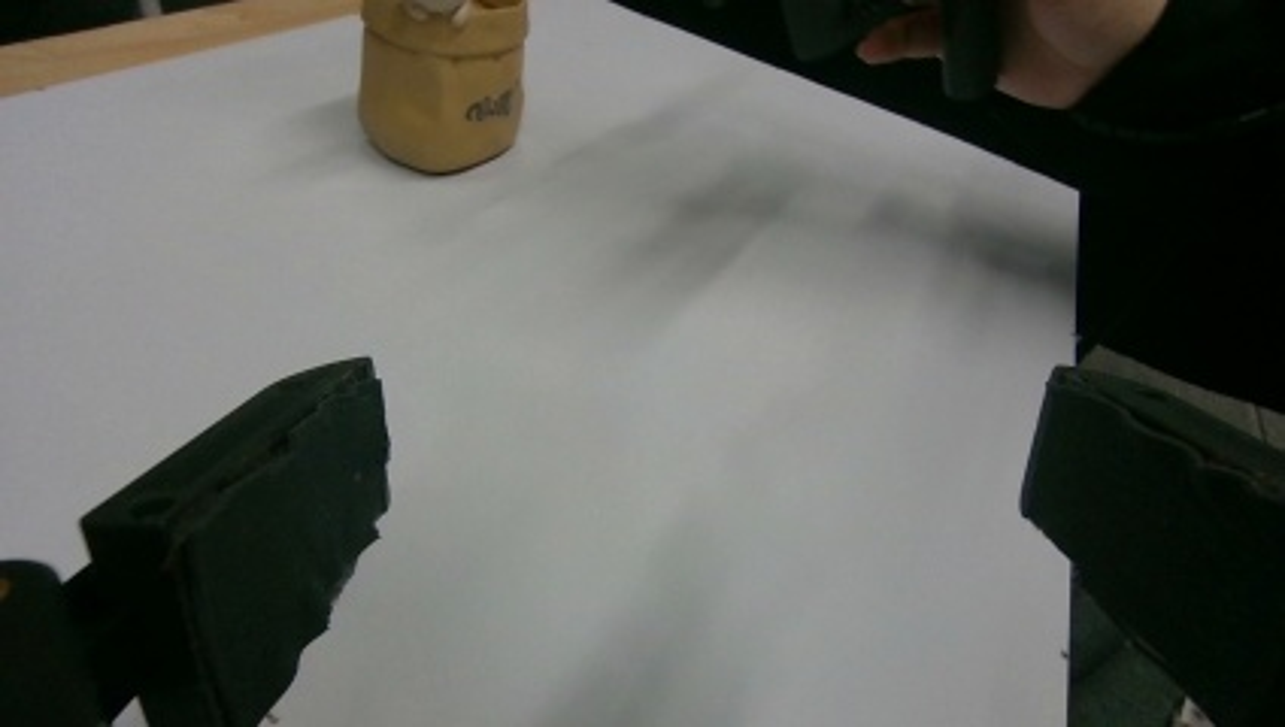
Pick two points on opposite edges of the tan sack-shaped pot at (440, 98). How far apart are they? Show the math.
Real size ≈ 7.5 cm
Opposite edges: (362, 86), (519, 86)
Size in the image = 519 - 362 = 157 px
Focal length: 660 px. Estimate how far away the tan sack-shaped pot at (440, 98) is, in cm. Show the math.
Depth = focal length * real size / size in the image = 660 * 7.5 / 157 = 31.5 cm
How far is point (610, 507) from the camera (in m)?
0.22
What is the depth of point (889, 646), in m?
0.20
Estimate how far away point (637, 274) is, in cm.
31.1
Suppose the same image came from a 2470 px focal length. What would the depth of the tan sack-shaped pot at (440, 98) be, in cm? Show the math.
Depth = focal length * real size / size in the image = 2470 * 7.5 / 157 = 118.0 cm
